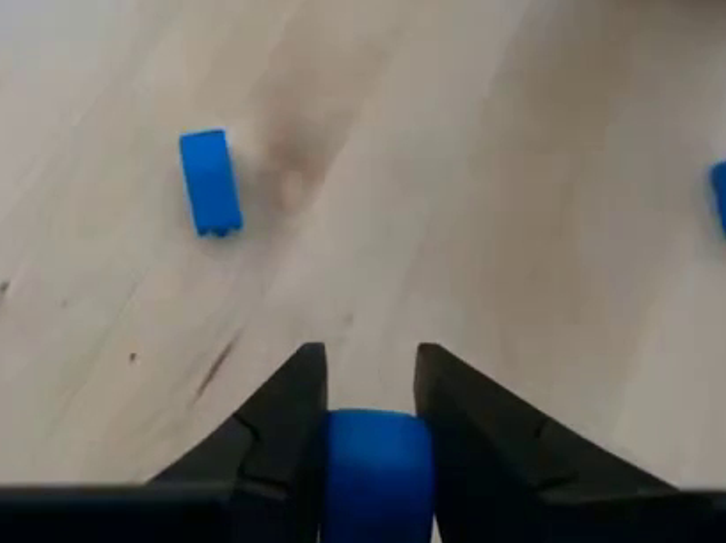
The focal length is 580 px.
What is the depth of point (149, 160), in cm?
23.6
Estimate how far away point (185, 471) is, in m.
0.061
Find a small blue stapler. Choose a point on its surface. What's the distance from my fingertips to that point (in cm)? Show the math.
Where the fingertips would meet: at (380, 374), depth: about 10.9 cm
Small blue stapler: at (377, 467), depth: about 8.1 cm
Ahead = object depth - fingertip depth = 8.1 - 10.9 = -2.8 cm
Right of the fingertips: about -0.3 cm
Down from the fingertips: about 0.8 cm
Distance = sqrt(ahead^2 + right^2 + down^2) = sqrt((-2.8)^2 + (-0.3)^2 + 0.8^2) = 2.9 cm
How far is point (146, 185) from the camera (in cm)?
23.4
